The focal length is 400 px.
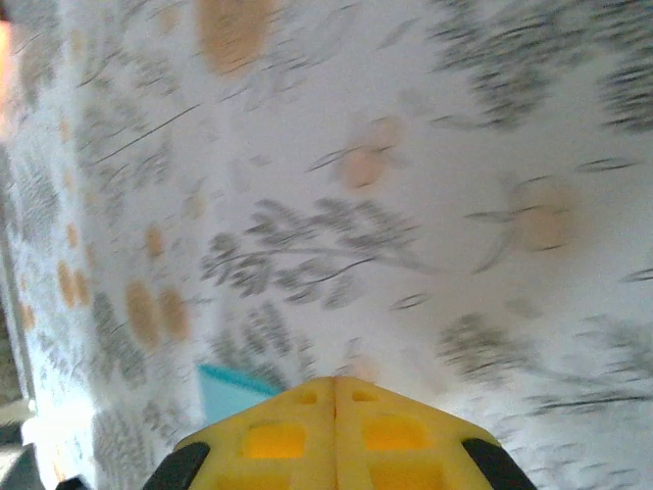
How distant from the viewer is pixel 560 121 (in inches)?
2.98

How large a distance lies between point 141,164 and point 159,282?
0.06 meters

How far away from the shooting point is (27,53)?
11.67 inches

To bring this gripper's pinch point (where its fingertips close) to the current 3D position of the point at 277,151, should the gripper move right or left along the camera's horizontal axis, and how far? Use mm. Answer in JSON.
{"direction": "left", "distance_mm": 18}

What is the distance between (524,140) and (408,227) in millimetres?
34

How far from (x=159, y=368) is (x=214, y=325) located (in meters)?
0.07

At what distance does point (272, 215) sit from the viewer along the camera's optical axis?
5.39 inches

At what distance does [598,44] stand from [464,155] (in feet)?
0.10

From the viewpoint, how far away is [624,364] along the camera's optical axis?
75mm

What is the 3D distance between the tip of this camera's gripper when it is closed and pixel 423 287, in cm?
3.5

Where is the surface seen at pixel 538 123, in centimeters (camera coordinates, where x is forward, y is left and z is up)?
(7.8, -4.1, 2.4)

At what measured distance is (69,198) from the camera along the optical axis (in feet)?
0.93

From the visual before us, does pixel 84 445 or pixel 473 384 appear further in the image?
pixel 84 445

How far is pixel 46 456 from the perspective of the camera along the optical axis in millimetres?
531

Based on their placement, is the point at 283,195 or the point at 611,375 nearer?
the point at 611,375

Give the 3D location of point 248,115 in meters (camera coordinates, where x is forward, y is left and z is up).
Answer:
(0.137, 0.028, 0.044)

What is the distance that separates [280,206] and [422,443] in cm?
8.8

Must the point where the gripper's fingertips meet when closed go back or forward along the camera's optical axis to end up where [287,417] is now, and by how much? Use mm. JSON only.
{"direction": "back", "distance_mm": 22}

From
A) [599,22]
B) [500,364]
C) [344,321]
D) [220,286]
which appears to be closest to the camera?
[599,22]

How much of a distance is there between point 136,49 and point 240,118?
86 mm

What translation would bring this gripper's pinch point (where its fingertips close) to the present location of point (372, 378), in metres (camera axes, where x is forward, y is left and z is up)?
(0.025, -0.012, -0.004)

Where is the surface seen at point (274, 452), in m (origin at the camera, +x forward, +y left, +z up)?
(0.072, 0.010, -0.038)

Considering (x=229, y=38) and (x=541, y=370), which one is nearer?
(x=541, y=370)

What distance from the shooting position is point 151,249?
0.21 m

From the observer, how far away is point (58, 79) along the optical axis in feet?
0.85

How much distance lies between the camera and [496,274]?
8.9 cm

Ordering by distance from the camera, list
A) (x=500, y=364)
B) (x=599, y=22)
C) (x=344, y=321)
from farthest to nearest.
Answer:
(x=344, y=321), (x=500, y=364), (x=599, y=22)
